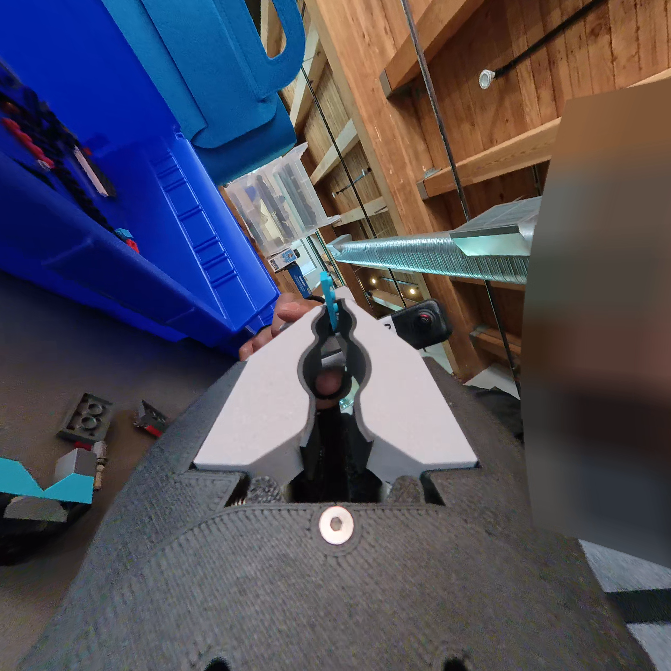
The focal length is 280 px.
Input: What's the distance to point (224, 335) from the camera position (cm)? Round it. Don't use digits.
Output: twenty-five centimetres
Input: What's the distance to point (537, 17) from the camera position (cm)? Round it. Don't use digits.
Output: one hundred ninety-nine centimetres
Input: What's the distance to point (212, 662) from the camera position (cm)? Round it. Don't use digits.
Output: four centimetres
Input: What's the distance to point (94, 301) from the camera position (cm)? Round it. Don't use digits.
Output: seventeen centimetres
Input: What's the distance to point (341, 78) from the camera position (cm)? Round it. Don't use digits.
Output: three hundred twenty-nine centimetres
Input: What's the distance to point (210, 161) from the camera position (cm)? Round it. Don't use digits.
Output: forty-five centimetres
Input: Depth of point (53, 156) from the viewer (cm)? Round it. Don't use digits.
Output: twenty-two centimetres
